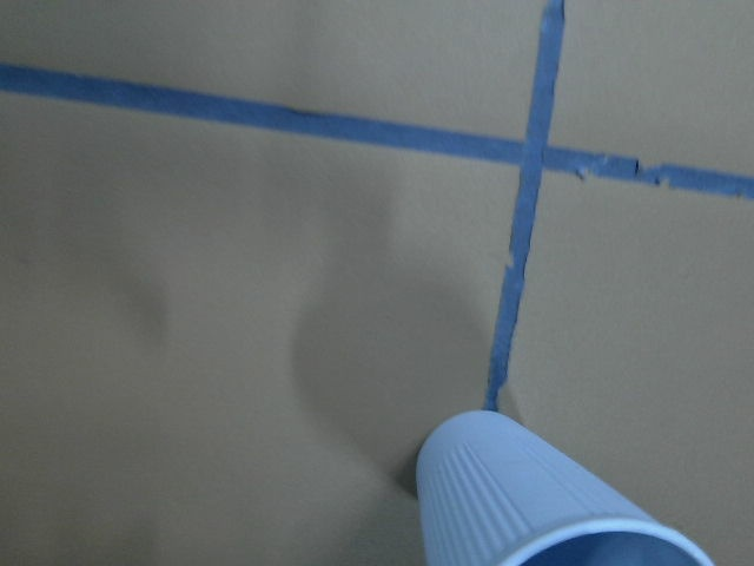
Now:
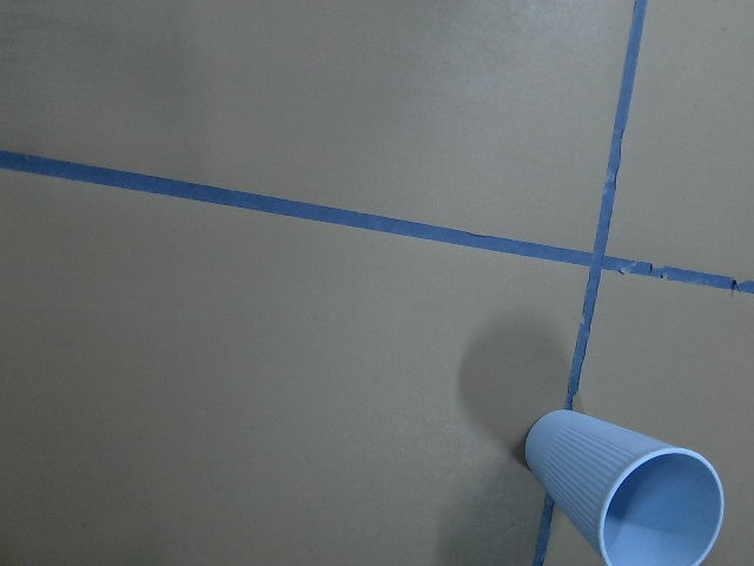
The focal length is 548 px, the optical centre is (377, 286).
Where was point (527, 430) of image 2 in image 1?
[419, 444]
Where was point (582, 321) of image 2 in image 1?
[510, 262]
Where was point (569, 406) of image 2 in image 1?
[492, 404]
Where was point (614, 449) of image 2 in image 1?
[508, 509]
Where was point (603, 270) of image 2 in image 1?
[546, 172]
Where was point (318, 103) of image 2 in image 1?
out of view
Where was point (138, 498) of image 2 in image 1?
out of view
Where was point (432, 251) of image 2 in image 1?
[222, 145]
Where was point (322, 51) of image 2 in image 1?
out of view
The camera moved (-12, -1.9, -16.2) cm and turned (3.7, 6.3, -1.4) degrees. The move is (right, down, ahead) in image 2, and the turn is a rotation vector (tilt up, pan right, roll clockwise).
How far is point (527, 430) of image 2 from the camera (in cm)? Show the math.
In image 1: (419, 444)
Lens distortion: small
Corrected for the turn = (419, 444) rotated by (-3.7, -6.3, 1.4) degrees = (355, 483)
Shift in x = 355 − 527 = -172 px
Pixels from centre = 355 − 377 = -22 px
Depth = (focal length × move right − pixels from centre × move ahead) / shift = (548 × (-12) − (-22) × (-16.2)) / (-172) = (-6576 − 356.4) / (-172) = -6932.4 / (-172) = 40.3 cm
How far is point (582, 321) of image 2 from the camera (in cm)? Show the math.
In image 1: (510, 262)
Lens distortion: small
Corrected for the turn = (510, 262) rotated by (-3.7, -6.3, 1.4) degrees = (448, 300)
Shift in x = 448 − 582 = -134 px
Pixels from centre = 448 − 377 = 71 px
Depth = (focal length × move right − pixels from centre × move ahead) / shift = (548 × (-12) − 71 × (-16.2)) / (-134) = (-6576 − (-1150.2)) / (-134) = -5425.8 / (-134) = 40.5 cm
